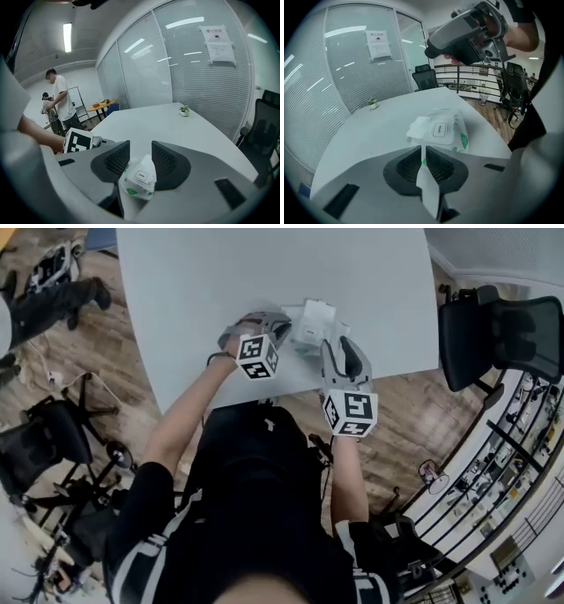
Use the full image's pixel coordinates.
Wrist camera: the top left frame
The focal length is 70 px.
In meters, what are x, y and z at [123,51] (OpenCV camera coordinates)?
(-0.409, -1.385, 1.220)

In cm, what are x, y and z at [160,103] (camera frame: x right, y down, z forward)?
(33.8, -11.5, 113.1)

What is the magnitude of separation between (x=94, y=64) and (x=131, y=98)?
3524 mm

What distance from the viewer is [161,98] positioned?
1.078 metres

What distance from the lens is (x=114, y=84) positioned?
6.708 feet

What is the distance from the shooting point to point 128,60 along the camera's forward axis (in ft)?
4.113

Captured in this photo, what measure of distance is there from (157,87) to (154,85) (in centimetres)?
7.6

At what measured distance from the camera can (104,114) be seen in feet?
6.566

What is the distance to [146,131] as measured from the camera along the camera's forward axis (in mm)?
429

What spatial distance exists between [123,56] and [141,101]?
3.857 feet

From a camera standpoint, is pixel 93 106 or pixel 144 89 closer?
pixel 144 89

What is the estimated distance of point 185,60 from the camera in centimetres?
62.2

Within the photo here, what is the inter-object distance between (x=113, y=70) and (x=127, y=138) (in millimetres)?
2148

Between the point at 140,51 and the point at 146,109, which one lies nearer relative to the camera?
the point at 146,109

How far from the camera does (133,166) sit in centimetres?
22.6

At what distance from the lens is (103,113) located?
1.971 metres

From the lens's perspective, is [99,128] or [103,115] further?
[103,115]
